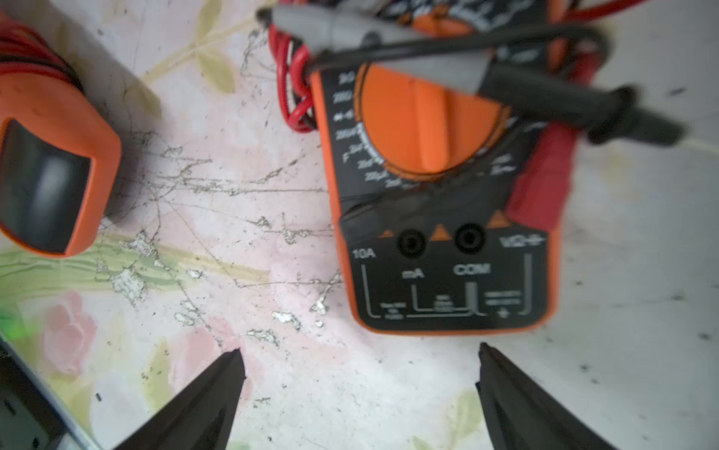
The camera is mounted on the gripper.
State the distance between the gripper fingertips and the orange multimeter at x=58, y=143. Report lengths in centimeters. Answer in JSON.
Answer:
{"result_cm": 15.6}
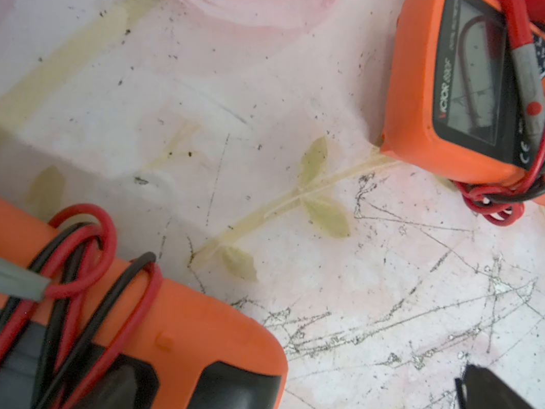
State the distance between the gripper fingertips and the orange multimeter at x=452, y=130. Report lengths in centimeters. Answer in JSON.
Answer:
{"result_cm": 11.4}
